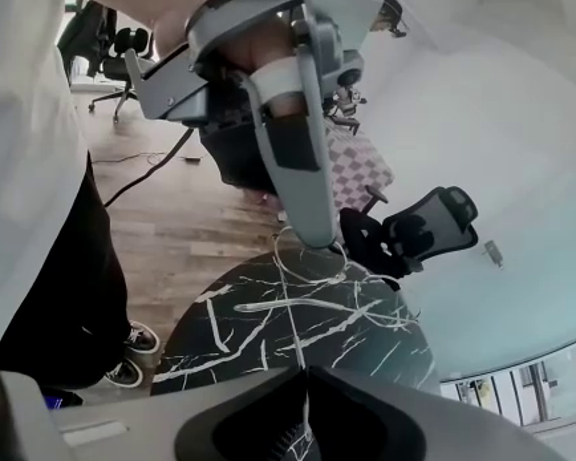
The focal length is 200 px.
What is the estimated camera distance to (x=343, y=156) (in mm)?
1205

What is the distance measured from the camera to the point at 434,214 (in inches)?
48.71

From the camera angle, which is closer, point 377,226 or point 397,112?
point 377,226

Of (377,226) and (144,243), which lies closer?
(144,243)

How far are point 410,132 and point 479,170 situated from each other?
84.0cm

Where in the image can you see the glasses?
(313, 283)

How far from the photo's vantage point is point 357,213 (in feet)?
4.63

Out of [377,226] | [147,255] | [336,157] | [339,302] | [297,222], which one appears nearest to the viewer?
[297,222]

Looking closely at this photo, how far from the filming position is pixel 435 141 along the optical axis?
1.54 meters

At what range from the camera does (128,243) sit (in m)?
1.01

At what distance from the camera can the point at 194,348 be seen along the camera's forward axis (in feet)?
0.91

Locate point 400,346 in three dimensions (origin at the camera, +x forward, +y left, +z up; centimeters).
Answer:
(46.5, -32.9, -33.2)

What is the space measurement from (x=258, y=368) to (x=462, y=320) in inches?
65.90

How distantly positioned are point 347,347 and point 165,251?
1.11 metres

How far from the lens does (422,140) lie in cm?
166.1

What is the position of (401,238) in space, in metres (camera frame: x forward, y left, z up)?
(1.382, -0.862, -0.038)

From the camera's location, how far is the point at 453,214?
1123mm

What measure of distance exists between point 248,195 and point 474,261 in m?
1.87
